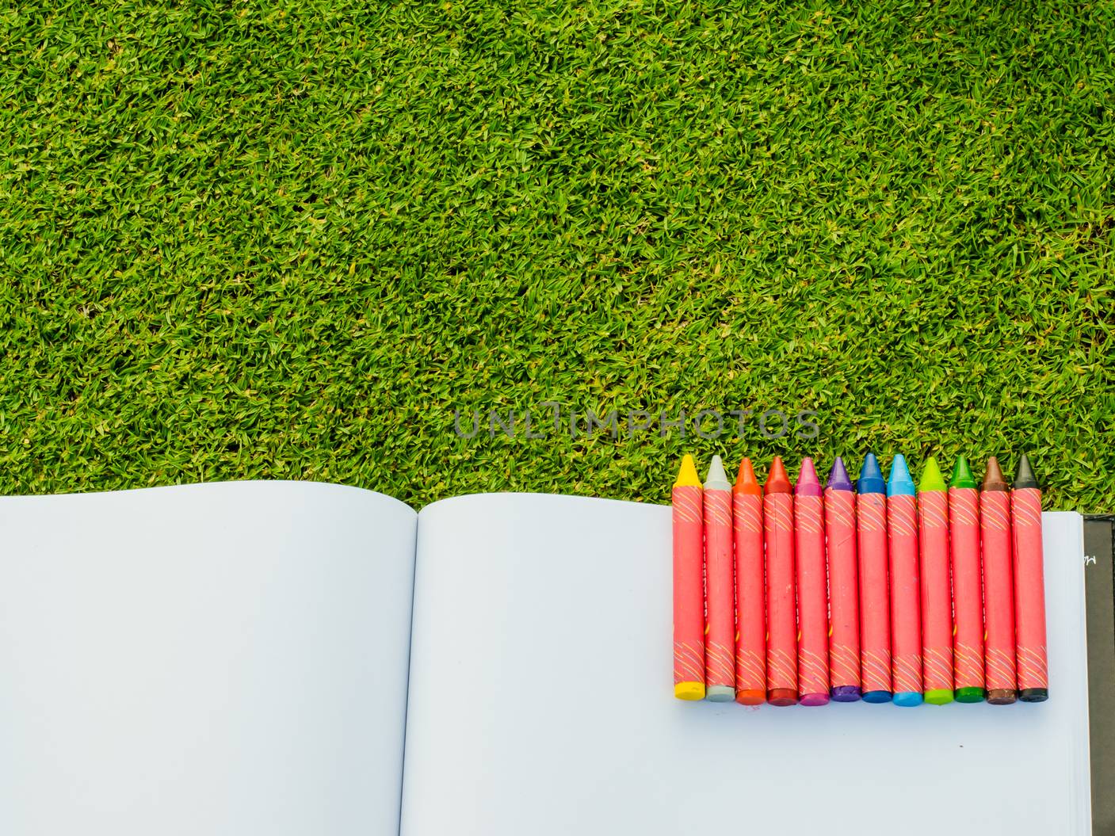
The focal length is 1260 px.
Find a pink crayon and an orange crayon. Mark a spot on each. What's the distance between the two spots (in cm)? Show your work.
Pink crayon: pixel (811, 590), depth: about 45.2 cm
Orange crayon: pixel (750, 588), depth: about 45.0 cm
Gap across the image: about 2.2 cm
Depth gap = 45.2 - 45.0 = 0.2 cm
Straight-line distance = sqrt(gap across the image^2 + depth gap^2) = sqrt(2.2^2 + 0.2^2) = 2.2 cm
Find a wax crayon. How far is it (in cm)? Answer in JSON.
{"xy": [1029, 585], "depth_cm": 44.8}
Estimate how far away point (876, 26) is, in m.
0.570
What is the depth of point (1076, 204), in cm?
55.7
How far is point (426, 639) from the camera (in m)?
0.446
